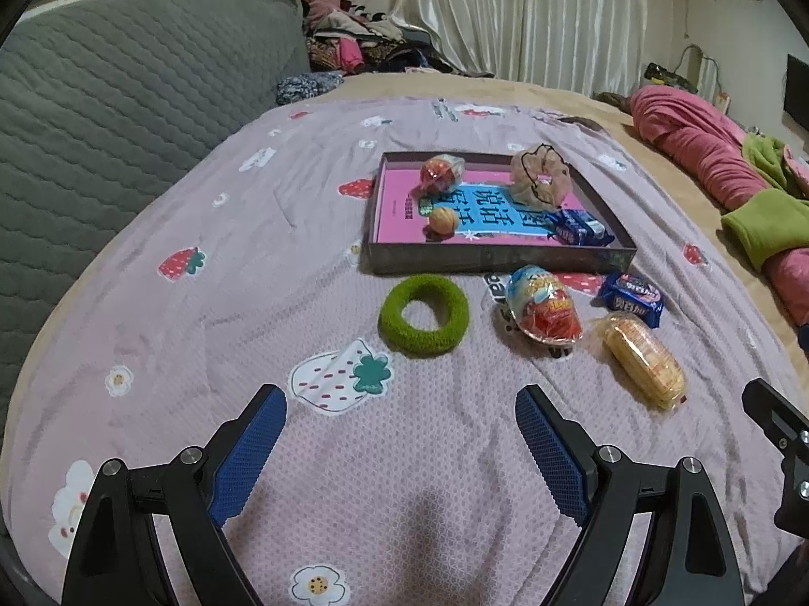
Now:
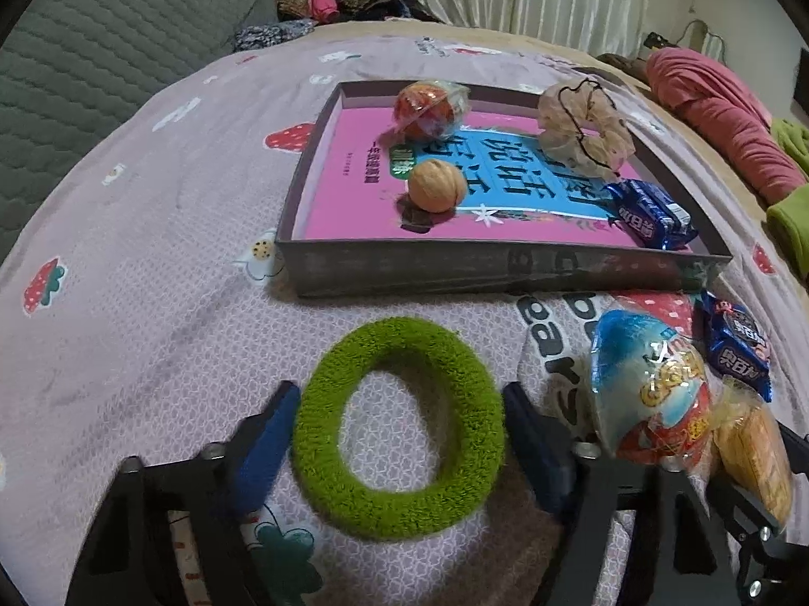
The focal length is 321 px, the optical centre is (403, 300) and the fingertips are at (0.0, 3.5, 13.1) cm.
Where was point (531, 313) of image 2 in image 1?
[490, 280]
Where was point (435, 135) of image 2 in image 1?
[444, 191]
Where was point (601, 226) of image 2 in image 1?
[541, 238]
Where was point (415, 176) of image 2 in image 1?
[432, 215]
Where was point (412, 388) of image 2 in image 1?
[431, 306]
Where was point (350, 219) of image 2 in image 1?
[399, 237]
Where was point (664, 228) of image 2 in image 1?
[579, 235]
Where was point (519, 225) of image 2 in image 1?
[488, 239]
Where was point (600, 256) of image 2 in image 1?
[534, 251]
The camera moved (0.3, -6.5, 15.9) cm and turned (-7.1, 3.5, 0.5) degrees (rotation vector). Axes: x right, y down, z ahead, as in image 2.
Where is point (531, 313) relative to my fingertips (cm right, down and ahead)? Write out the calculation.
Same point in image 1: (490, 280)
Lens distortion: small
With the camera's turn undone = (490, 280) rotated by (7.1, -3.5, -0.5) degrees = (470, 239)
Parallax in y = 239 - 313 = -74 px
Pixels from centre = 239 - 300 = -61 px
Depth = (focal length * move down - pixels from centre * move ahead) / parallax = (321 * (-6.5) - (-61) * 15.9) / (-74) = (-2086.5 - (-969.9)) / (-74) = -1116.6 / (-74) = 15.1 cm
Right of the camera: about 6.4 cm
Down from the camera: about 0.7 cm
Offset = (right, down, depth) - fingertips = (6.4, 0.7, 15.1) - (0.0, 3.5, 13.1) = (6.4, -2.8, 2.0) cm
Between the fingers? no
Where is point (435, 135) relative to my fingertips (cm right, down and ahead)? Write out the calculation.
Same point in image 1: (444, 191)
Lens distortion: too large to triangulate
Depth by eye: about 21.8 cm
Right of the camera: about 2.4 cm
Down from the camera: about -12.4 cm
Offset = (right, down, depth) - fingertips = (2.4, -12.4, 21.8) - (0.0, 3.5, 13.1) = (2.4, -15.9, 8.7) cm
Between the fingers? no
